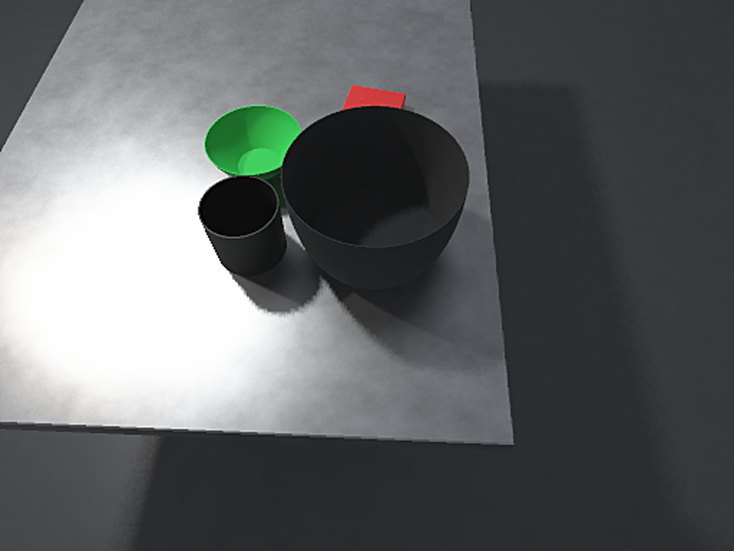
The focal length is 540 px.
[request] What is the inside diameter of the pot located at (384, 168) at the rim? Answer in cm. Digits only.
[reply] 23.5
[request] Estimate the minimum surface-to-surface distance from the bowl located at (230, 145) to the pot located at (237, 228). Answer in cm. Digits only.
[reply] 3.2
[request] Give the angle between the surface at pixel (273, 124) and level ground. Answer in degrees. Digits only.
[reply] 56
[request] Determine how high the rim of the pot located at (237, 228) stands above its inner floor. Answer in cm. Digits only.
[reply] 8.5
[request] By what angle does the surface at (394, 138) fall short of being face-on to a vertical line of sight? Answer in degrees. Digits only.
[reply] 84
